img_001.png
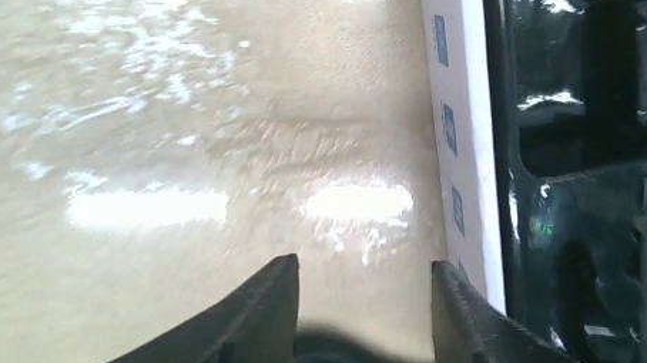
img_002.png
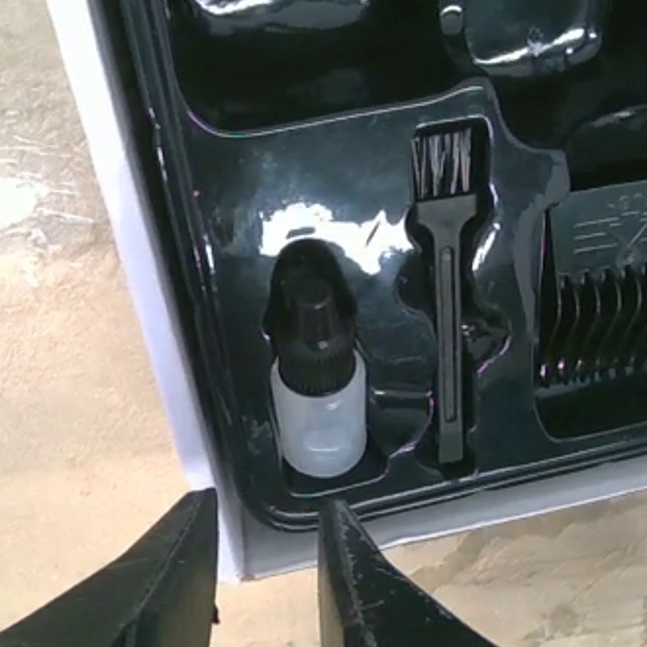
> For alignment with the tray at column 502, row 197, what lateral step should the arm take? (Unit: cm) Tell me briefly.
Maybe 4.7 centimeters to the right.
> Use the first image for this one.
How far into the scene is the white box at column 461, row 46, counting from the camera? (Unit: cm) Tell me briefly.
Maybe 15.4 centimeters.
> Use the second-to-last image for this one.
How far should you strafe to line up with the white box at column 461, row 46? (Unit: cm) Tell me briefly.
Something like 2.7 centimeters to the right.
